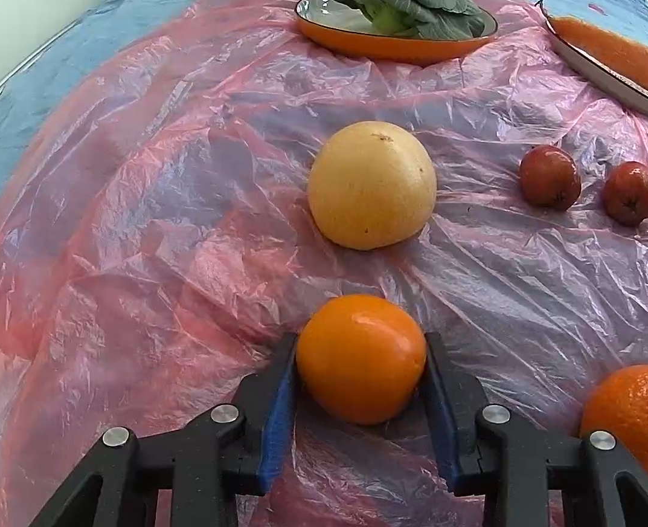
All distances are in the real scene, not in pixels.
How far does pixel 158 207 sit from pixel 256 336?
66 mm

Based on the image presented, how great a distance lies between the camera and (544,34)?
239 mm

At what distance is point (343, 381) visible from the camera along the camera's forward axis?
0.10 metres

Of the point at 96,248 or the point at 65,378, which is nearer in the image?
the point at 65,378

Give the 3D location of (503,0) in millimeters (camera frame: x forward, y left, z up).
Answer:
(269, -174, 263)

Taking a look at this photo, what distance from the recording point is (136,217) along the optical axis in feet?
0.42

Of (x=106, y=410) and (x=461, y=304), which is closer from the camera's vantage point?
(x=106, y=410)

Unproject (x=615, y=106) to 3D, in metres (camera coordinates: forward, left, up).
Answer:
(0.201, -0.223, 0.121)

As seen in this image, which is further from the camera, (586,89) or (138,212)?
(586,89)

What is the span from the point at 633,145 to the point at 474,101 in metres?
0.12

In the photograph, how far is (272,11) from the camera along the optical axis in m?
0.27

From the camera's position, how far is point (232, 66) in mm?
209

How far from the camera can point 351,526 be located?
84 mm

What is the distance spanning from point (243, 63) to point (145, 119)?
76mm

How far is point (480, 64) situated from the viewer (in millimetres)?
200

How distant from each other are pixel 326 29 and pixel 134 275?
0.21 metres

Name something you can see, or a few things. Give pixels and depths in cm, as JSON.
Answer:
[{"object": "pink plastic sheet", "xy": [144, 216], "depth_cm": 13.0}, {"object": "bumpy mandarin", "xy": [638, 418], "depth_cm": 7.4}, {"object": "smooth orange", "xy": [362, 361], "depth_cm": 9.4}, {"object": "orange dish", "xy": [392, 46], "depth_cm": 21.1}, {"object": "yellow grapefruit", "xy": [372, 185], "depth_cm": 12.6}]

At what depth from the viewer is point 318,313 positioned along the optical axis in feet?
0.35
